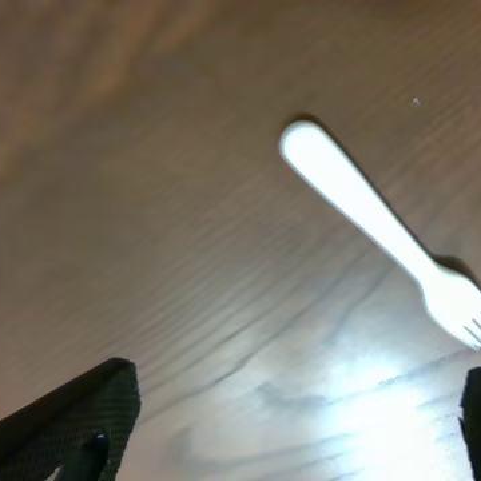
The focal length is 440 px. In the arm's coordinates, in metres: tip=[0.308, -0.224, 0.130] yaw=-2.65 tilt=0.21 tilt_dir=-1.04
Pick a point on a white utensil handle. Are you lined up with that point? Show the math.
White utensil handle: pixel (310, 151)
Spot straight below the gripper: (300, 245)
Offset right in the picture ~ 0.004 m
Offset up in the picture ~ 0.050 m
Picture right, in the arm's axes = (cos(yaw), sin(yaw)) = (cos(-2.65), sin(-2.65)) = (-0.882, -0.472)
Picture up, in the arm's axes = (-sin(yaw), cos(yaw)) = (0.472, -0.882)
Move = offset right * picture right + offset up * picture up = 0.004 * (-0.882, -0.472) + 0.050 * (0.472, -0.882) = (0.020, -0.046) m
Target = tip + move = (0.308, -0.224) + (0.020, -0.046) = (0.328, -0.270) m
Length of the move = sqrt(0.020**2 + (-0.046)**2) = 0.050 m
Lined up (within 0.02 m)? 0.050 >= 0.02, so no
